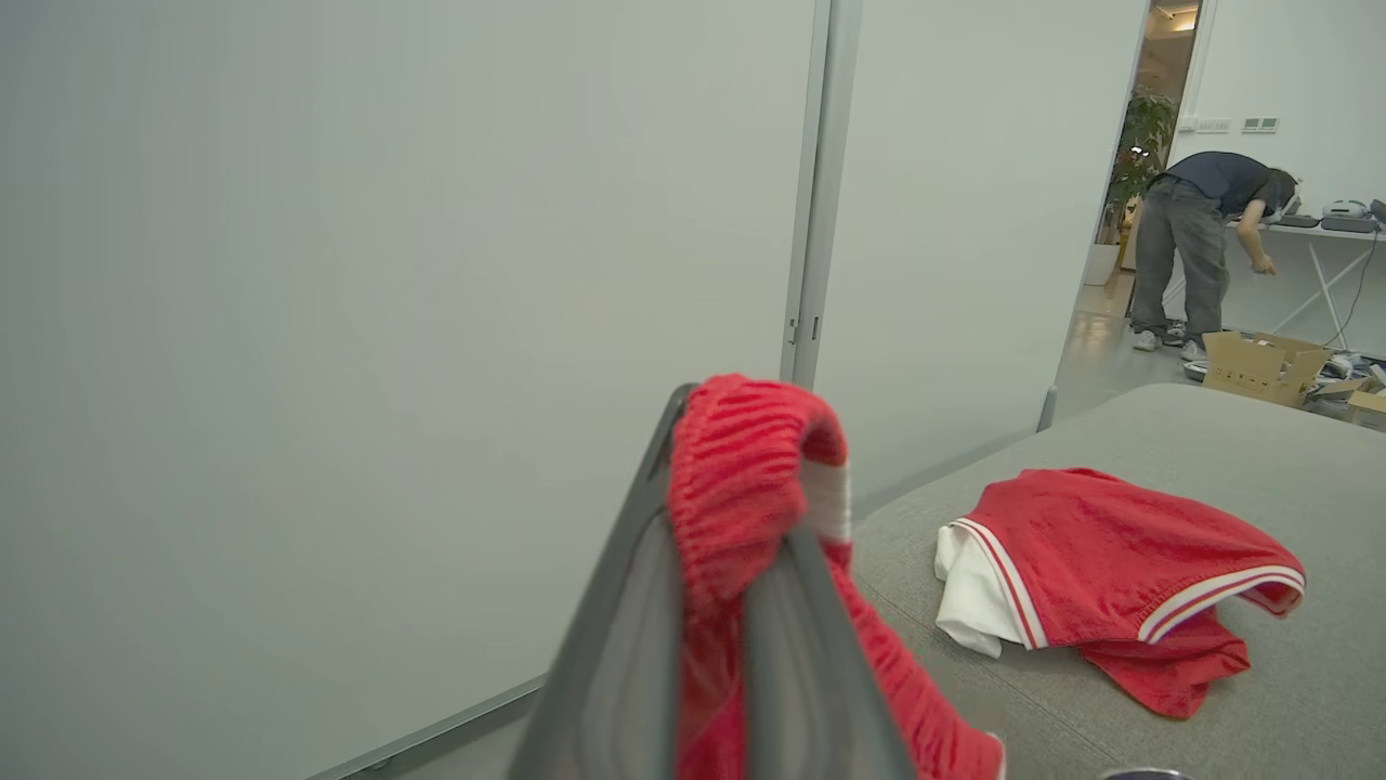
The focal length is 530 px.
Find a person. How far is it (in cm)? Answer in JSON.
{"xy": [1197, 250], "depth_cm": 219.0}
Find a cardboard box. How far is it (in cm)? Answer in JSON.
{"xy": [1263, 362], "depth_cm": 164.7}
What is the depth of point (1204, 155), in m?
2.159
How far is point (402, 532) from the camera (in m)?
0.499
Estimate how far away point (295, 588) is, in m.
0.455
